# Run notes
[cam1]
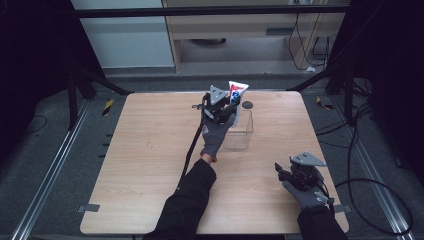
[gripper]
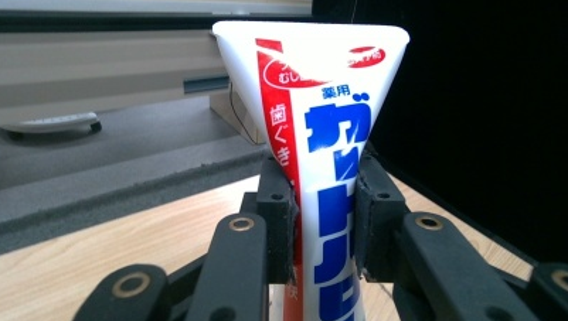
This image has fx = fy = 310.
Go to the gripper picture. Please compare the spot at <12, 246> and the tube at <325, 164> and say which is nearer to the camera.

tube at <325, 164>

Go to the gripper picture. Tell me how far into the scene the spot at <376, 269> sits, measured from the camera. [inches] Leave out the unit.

3

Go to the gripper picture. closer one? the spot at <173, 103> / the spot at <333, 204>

spot at <333, 204>

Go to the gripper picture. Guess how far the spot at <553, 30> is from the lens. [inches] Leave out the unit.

23

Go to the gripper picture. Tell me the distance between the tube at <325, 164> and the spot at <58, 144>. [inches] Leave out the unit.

70

